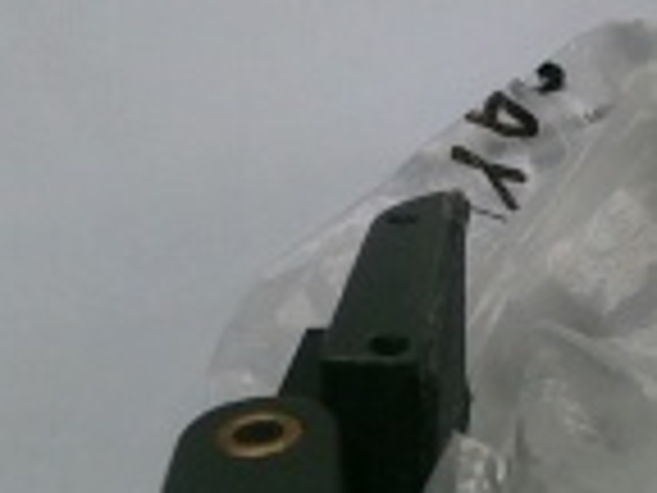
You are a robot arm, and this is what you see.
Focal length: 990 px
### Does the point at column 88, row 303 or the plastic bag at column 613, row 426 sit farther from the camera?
point at column 88, row 303

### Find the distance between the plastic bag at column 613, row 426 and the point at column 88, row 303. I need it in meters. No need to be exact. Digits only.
0.09

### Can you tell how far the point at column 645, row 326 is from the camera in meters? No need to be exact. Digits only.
0.14

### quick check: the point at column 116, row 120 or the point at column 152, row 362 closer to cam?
point at column 152, row 362

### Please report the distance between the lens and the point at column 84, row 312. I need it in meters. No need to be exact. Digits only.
0.16

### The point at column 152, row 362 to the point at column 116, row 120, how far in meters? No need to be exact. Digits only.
0.06

